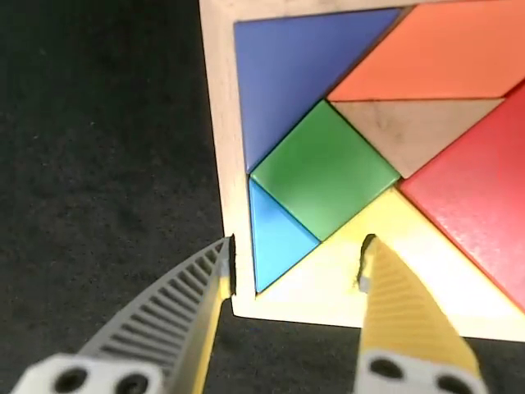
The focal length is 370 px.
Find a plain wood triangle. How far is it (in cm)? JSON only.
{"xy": [414, 126], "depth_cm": 11.6}
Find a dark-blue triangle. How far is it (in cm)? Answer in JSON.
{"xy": [288, 74], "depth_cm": 11.8}
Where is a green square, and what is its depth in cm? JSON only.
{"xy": [324, 169], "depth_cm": 12.5}
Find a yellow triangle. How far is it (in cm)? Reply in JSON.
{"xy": [344, 288], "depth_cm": 14.4}
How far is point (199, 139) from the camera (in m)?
0.138
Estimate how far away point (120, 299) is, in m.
0.176
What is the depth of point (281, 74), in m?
0.118
